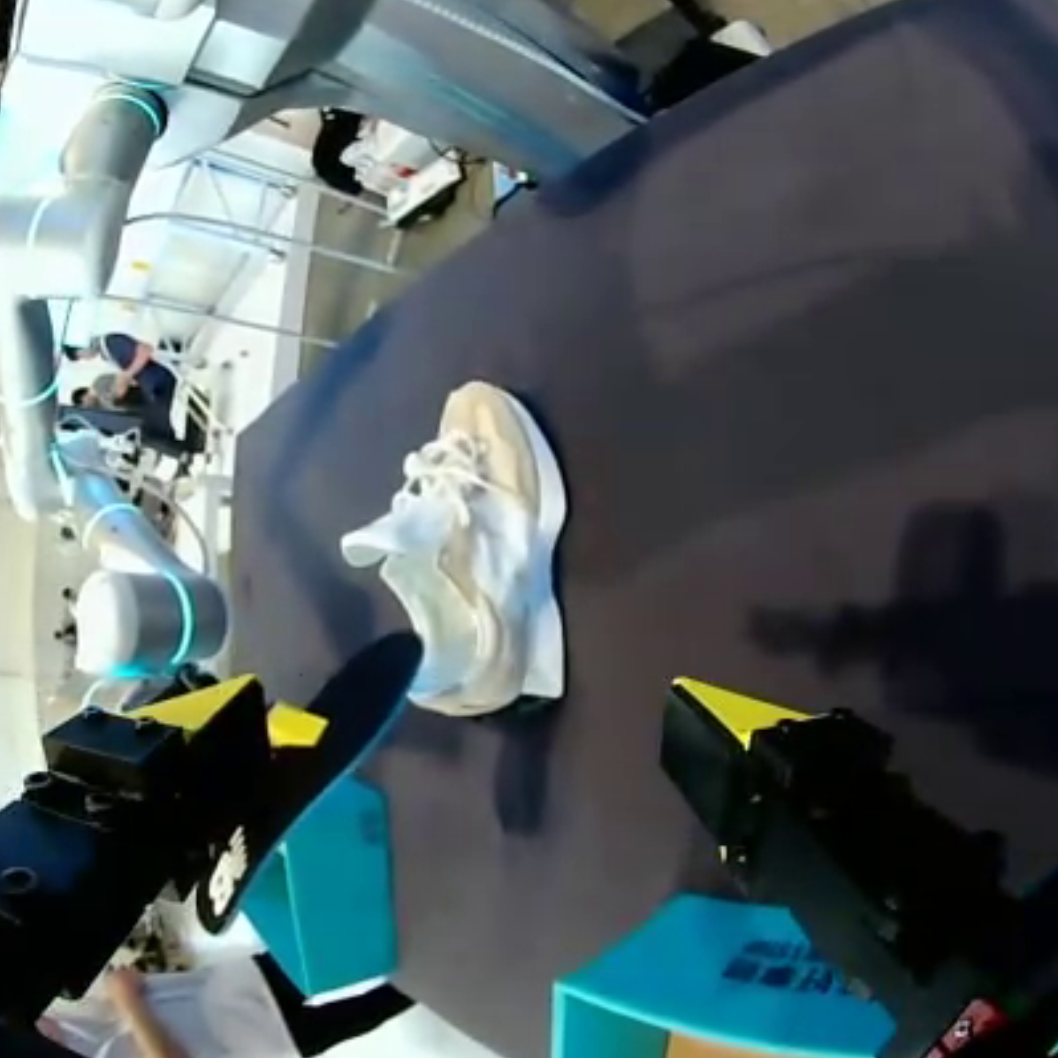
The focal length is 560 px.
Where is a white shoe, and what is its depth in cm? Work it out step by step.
Location: (462, 542)
Opposite edges: (343, 547), (552, 550)
Apparent size = √((552 - 343)² + (550 - 547)²) = 209 px
True size ≈ 16.5 cm
Distance = focal length × true size / apparent size = 560 × 16.5 / 209 = 44.2 cm
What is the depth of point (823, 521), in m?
0.29
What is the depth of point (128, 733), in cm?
6.9
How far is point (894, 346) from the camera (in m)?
0.27
